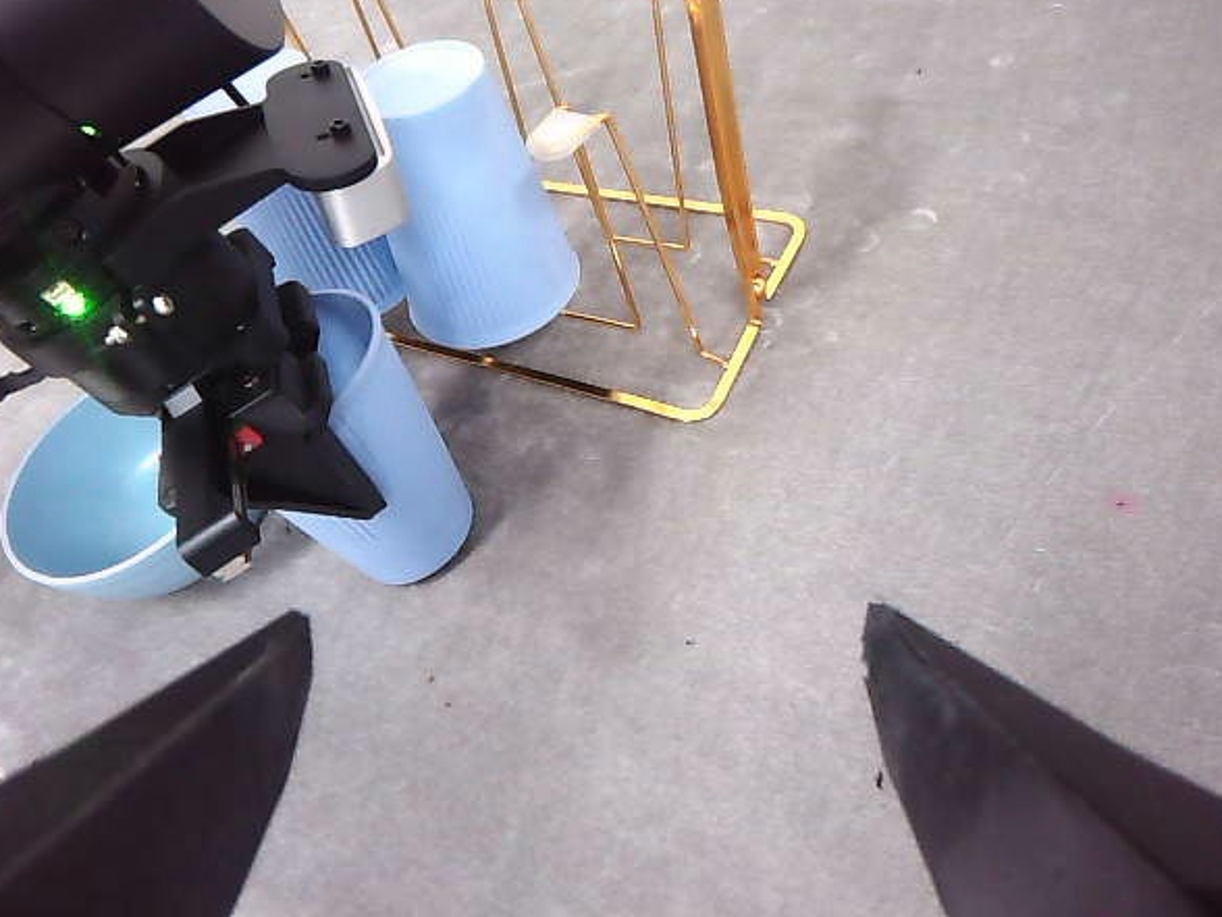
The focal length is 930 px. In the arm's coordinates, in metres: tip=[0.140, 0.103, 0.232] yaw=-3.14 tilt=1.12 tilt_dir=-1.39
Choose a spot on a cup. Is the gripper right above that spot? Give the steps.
Cup: at (487, 260)
Spot straight below the gripper: below the image
Gap right in the image: about -0.086 m
Gap up in the image: about 0.243 m
Image right, in the arm's axes = (cos(yaw), sin(yaw)) = (cos(-3.14), sin(-3.14)) = (-1.000, -0.002)
Image up, in the arm's axes = (-sin(yaw), cos(yaw)) = (0.002, -1.000)
Move = gap right * image right + gap up * image up = -0.086 * (-1.000, -0.002) + 0.243 * (0.002, -1.000) = (0.086, -0.243) m
Goal = tip + move = (0.140, 0.103) + (0.086, -0.243) = (0.226, -0.140) m
Length of the move = sqrt(0.086^2 + (-0.243)^2) = 0.258 m
Lined up (within 0.02 m)? 0.258 >= 0.02, so no
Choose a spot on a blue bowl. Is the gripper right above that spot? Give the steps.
Blue bowl: at (84, 527)
Spot straight below the gripper: below the image
Gap right in the image: about -0.309 m
Gap up in the image: about 0.190 m
Image right, in the arm's axes = (cos(yaw), sin(yaw)) = (cos(-3.14), sin(-3.14)) = (-1.000, -0.002)
Image up, in the arm's axes = (-sin(yaw), cos(yaw)) = (0.002, -1.000)
Move = gap right * image right + gap up * image up = -0.309 * (-1.000, -0.002) + 0.190 * (0.002, -1.000) = (0.309, -0.189) m
Goal = tip + move = (0.140, 0.103) + (0.309, -0.189) = (0.449, -0.086) m
Length of the move = sqrt(0.309^2 + (-0.189)^2) = 0.362 m
Lined up (within 0.02 m)? 0.362 >= 0.02, so no
